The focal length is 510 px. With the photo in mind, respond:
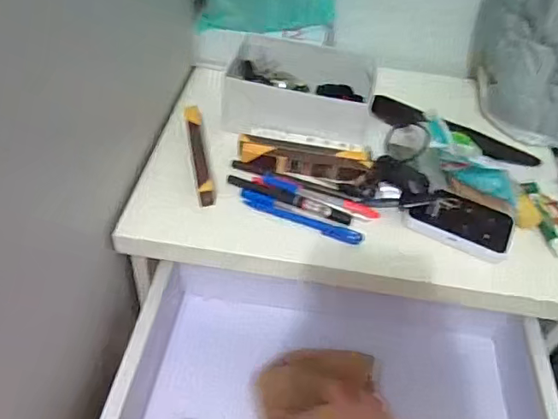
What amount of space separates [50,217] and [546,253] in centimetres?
48.1

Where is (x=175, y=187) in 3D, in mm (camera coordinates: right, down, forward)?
(-107, -23, 528)

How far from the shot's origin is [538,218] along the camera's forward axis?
53.3 centimetres

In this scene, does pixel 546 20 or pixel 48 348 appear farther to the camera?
pixel 546 20

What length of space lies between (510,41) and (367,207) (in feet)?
1.00

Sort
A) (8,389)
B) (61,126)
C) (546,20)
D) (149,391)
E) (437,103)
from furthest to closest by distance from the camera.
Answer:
(437,103) → (546,20) → (149,391) → (61,126) → (8,389)

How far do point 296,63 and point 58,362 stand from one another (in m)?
0.44

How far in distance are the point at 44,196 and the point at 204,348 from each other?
24.5 cm

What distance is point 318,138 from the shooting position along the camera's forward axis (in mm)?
587

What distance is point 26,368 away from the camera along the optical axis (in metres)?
0.46

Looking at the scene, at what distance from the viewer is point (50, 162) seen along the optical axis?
47.8 cm

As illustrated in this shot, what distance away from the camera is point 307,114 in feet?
1.91

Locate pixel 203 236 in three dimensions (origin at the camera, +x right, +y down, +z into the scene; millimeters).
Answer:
(-76, 27, 516)

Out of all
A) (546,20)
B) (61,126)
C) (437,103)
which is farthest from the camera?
(437,103)

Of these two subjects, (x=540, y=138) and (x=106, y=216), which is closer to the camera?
(x=106, y=216)

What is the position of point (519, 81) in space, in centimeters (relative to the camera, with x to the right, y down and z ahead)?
(30.1, -16.0, 64.2)

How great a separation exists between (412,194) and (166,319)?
1.037 ft

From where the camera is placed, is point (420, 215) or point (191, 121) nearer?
point (420, 215)

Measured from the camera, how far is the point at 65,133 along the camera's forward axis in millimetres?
490

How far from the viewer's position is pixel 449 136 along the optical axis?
0.56 m

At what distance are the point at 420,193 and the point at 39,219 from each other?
0.37 metres

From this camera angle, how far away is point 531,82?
637 mm

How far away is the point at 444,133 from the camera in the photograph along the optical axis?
56.8 centimetres
